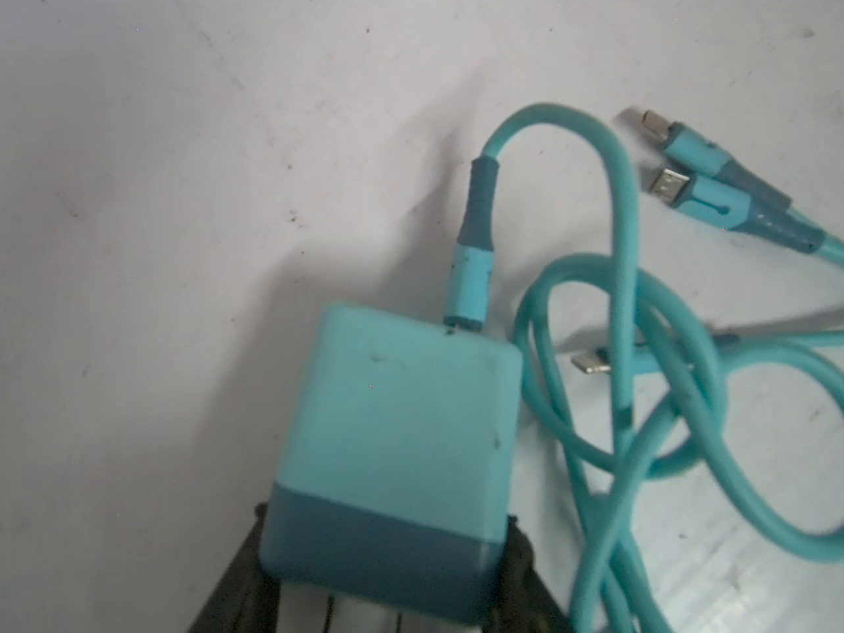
According to the wrist camera, the teal plug seen at (395,443) sits relative to the claw's center line at 3 centimeters up.
